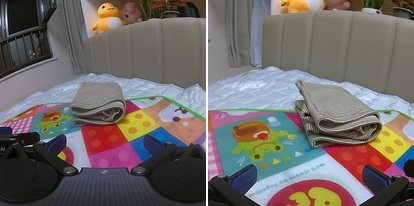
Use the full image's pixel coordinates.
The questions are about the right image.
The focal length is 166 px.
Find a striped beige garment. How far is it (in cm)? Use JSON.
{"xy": [337, 115], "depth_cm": 30.7}
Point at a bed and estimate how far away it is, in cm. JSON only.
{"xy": [242, 91], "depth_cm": 55.3}
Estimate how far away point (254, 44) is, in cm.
131.2
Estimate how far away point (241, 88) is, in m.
0.57
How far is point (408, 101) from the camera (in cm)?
53.1
